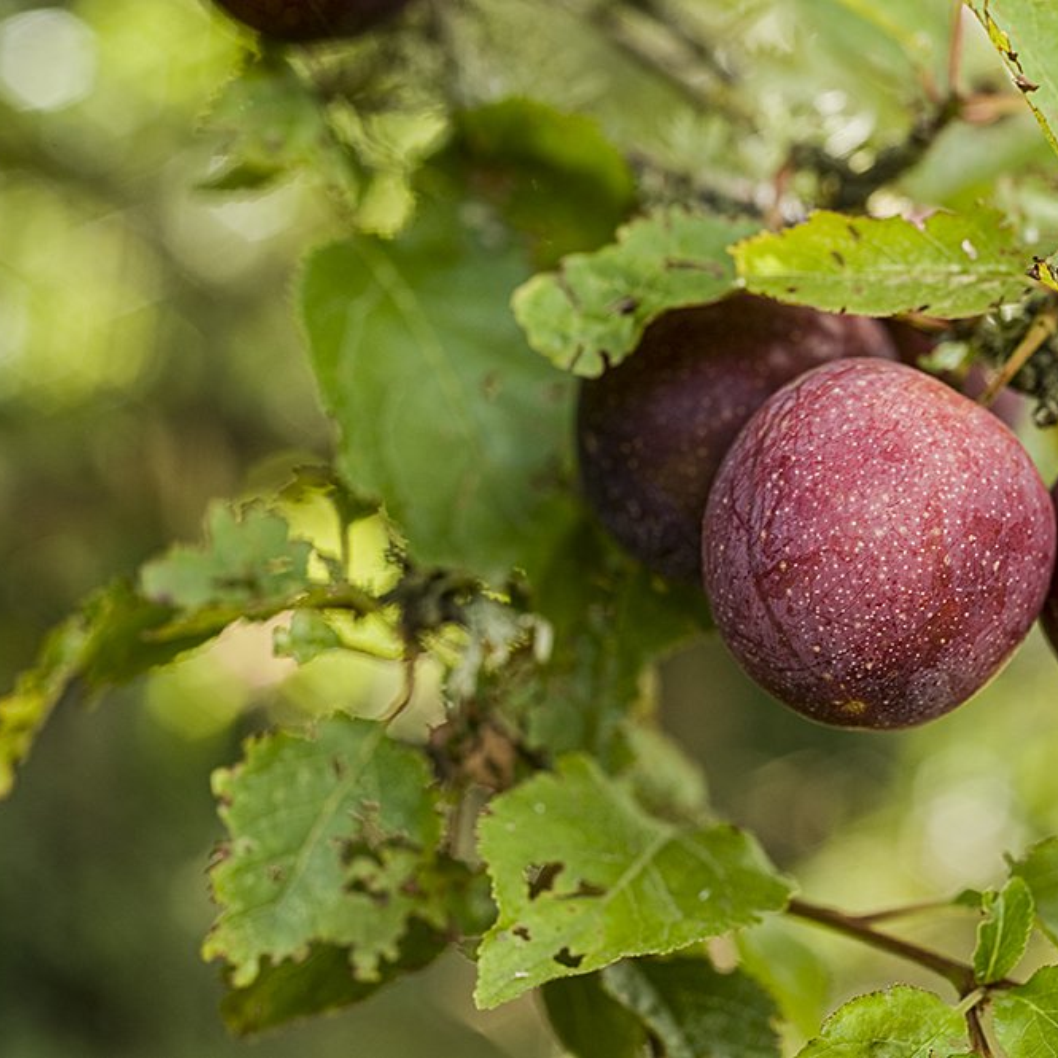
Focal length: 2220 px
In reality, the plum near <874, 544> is 4 cm wide.
